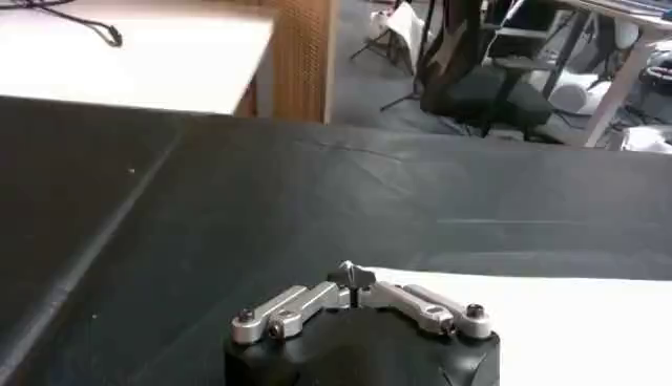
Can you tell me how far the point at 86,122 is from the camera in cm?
36.8

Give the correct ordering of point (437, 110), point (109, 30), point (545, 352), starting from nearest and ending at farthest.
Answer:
point (545, 352)
point (109, 30)
point (437, 110)

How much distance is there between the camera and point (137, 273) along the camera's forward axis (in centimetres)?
22.5

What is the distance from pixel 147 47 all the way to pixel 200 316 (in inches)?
22.42

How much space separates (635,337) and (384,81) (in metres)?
2.86

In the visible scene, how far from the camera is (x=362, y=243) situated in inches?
10.15

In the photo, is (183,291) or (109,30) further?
(109,30)

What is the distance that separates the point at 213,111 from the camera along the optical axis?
0.43 meters

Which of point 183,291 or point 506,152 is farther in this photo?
point 506,152

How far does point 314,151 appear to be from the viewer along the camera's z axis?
35.1cm

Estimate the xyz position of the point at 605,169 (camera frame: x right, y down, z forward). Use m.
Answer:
(0.283, -0.025, 0.357)

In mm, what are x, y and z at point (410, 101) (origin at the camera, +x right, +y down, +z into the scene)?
(571, -689, 2585)

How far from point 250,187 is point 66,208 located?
0.14 metres

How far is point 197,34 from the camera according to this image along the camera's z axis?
2.244 feet

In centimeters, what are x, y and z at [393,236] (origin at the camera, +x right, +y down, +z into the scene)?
(4.6, 3.3, 26.6)

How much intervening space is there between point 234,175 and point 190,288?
121 millimetres

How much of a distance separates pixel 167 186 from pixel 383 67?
3126 mm

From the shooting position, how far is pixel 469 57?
1.38 meters

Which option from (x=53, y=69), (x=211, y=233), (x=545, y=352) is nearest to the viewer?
(x=545, y=352)

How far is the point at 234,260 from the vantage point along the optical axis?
23.9 cm

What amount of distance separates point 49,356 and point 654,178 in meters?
0.51

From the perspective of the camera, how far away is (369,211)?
0.940 ft

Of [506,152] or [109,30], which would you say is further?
[109,30]
